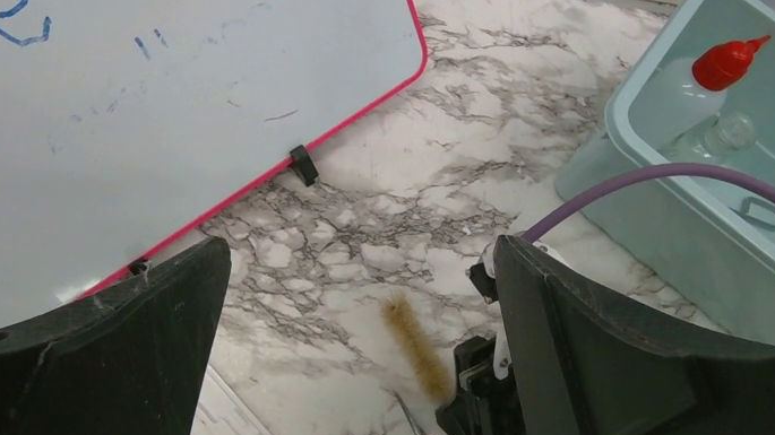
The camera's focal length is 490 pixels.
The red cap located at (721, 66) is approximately 0.029 meters in width.
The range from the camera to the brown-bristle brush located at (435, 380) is 0.406 meters.
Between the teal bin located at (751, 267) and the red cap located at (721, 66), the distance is 0.162 meters.
